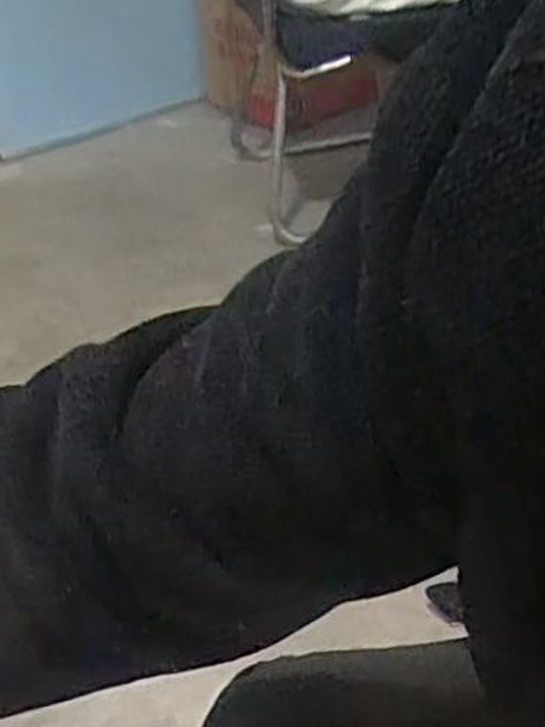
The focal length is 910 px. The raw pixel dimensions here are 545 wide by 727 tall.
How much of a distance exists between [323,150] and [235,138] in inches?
10.45

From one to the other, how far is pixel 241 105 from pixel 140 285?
520mm

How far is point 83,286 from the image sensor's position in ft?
6.561

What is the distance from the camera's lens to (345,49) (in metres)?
1.683

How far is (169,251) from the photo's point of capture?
202.5 centimetres

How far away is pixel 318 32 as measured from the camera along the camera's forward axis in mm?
1625

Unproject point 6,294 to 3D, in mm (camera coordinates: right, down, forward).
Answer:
(-557, -139, 1974)

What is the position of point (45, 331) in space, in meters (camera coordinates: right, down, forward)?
(-0.459, -0.059, 1.889)

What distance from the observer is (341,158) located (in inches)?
86.90

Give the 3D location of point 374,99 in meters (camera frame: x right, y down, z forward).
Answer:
(0.249, -0.629, 2.332)

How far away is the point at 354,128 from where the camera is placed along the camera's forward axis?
2.246 metres

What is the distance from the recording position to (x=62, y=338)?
6.246ft

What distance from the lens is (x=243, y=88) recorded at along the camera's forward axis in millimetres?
2221

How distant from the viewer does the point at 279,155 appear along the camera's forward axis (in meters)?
1.984
